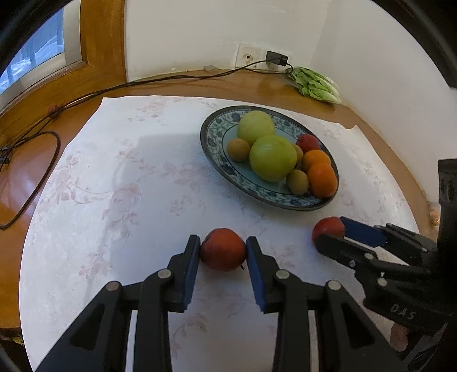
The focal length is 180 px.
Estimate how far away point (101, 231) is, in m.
0.119
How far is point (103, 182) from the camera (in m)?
0.145
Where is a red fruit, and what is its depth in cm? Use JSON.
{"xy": [223, 249], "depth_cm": 10.1}
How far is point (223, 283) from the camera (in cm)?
11.5
